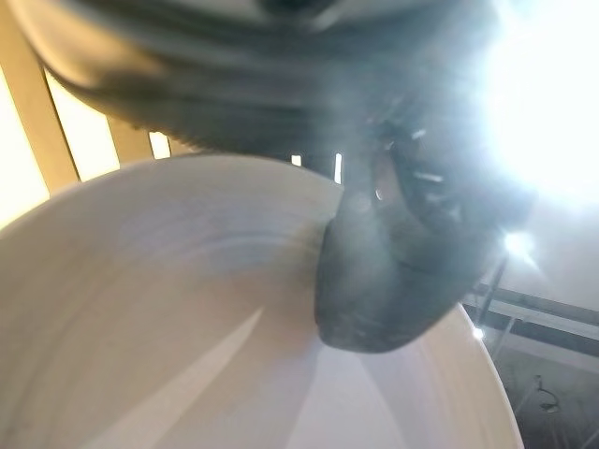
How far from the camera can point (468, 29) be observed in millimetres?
46

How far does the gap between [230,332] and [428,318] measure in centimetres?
7.6

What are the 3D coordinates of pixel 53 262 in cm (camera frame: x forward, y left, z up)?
(5.1, 4.6, -0.5)

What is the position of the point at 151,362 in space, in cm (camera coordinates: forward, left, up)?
(8.8, 5.0, -3.9)

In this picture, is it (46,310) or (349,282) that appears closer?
(349,282)

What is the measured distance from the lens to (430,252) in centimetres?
4.2

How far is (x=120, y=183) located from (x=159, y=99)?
0.023 m

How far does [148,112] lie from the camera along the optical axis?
0.211ft

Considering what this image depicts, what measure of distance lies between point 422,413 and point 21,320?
0.441 ft

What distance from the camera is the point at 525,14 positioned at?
0.169m

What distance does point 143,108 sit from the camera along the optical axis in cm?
6.4

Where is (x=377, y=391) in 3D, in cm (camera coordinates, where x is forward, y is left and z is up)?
(11.5, -2.6, -6.2)

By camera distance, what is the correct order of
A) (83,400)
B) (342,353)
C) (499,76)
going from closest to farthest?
1. (499,76)
2. (83,400)
3. (342,353)

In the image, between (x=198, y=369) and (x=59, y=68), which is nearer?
(x=59, y=68)

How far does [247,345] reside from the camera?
0.335 feet

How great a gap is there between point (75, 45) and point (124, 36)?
0.066 meters

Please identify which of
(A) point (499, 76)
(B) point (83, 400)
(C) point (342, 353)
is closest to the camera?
(A) point (499, 76)

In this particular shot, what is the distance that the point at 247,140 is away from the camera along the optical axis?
66 mm

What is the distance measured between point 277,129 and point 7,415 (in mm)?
94

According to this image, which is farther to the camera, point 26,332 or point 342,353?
point 342,353

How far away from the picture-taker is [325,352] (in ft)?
0.368

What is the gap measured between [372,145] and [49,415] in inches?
3.83

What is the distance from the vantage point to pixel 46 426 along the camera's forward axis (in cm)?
6.8
